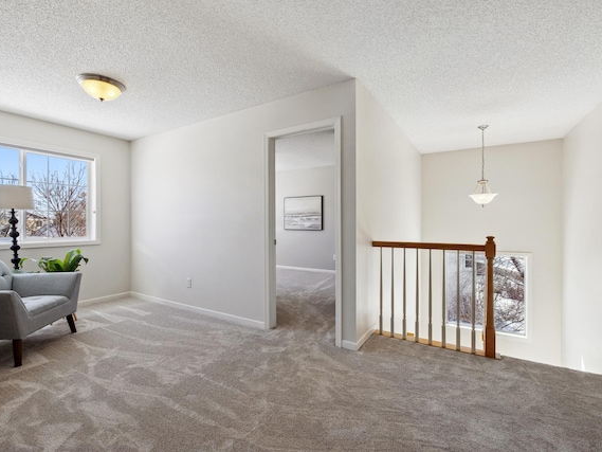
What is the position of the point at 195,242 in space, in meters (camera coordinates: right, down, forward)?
(-1.38, 0.22, 3.75)

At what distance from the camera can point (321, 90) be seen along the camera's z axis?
2.81 m

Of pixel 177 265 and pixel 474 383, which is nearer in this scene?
pixel 474 383

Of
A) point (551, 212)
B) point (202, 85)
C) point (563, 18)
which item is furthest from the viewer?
point (551, 212)

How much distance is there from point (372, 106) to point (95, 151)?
3863mm

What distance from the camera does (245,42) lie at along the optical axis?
6.93 feet

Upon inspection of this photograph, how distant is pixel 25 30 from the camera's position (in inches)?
76.2

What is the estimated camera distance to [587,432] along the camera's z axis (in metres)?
1.62

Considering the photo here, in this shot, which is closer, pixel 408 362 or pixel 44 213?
pixel 408 362

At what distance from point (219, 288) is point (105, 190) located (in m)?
2.40

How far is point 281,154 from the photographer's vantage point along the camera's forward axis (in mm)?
5554

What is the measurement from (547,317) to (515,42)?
4.64 meters

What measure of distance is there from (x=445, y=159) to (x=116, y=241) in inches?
232

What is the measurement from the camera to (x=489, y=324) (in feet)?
8.45

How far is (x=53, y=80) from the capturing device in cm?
262

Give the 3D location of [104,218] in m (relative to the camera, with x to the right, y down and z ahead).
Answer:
(-2.90, -0.11, 4.22)

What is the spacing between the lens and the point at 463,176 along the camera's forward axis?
5382 mm

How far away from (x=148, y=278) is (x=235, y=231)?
187 cm

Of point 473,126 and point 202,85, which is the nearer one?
point 202,85

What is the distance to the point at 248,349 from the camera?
8.58 ft

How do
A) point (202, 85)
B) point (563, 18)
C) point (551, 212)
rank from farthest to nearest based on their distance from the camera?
point (551, 212), point (202, 85), point (563, 18)

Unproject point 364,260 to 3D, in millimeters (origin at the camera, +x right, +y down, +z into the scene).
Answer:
(616, 341, 2829)

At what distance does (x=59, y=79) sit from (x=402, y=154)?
13.5 ft
